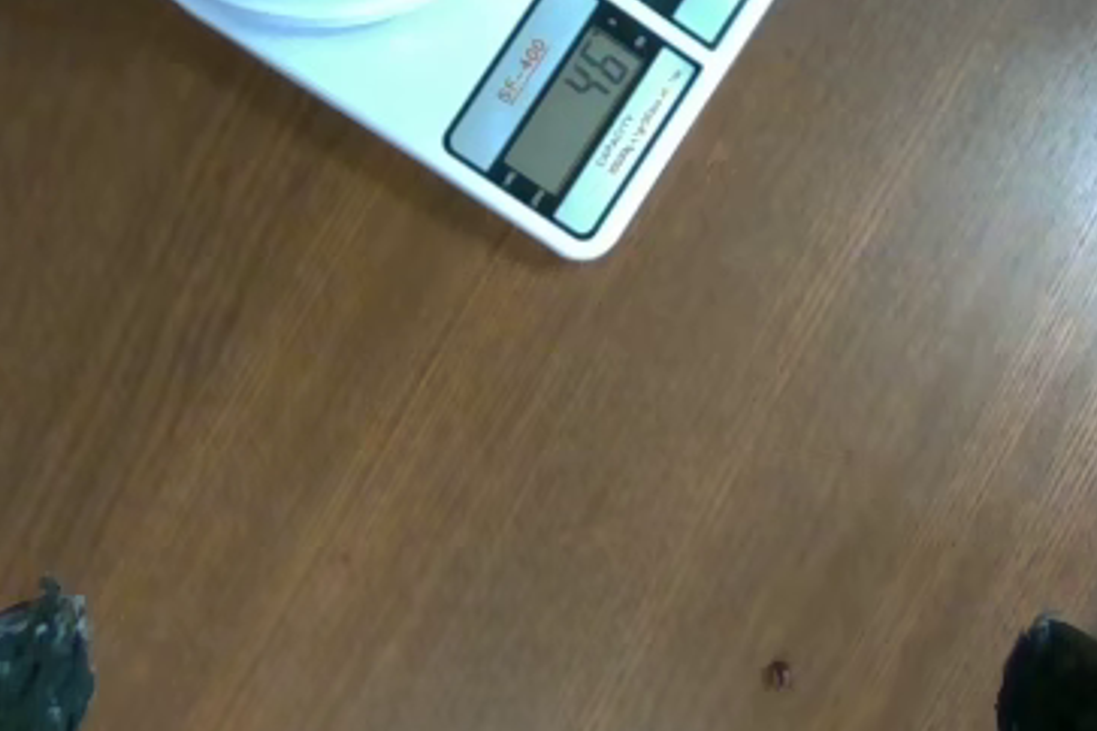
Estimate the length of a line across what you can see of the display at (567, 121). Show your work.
Real span ≈ 5.3 cm
Opposite edges: (530, 181), (619, 40)
Apparent span = √((619 - 530)² + (181 - 40)²) = 167 px
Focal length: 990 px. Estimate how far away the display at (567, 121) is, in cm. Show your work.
Distance from the camera = focal length × real span / apparent span = 990 × 5.3 / 167 = 31.4 cm
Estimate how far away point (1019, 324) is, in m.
0.326
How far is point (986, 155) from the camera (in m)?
0.328
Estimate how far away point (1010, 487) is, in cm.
32.3
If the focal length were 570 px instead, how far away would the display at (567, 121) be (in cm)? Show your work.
Distance from the camera = focal length × real span / apparent span = 570 × 5.3 / 167 = 18.1 cm
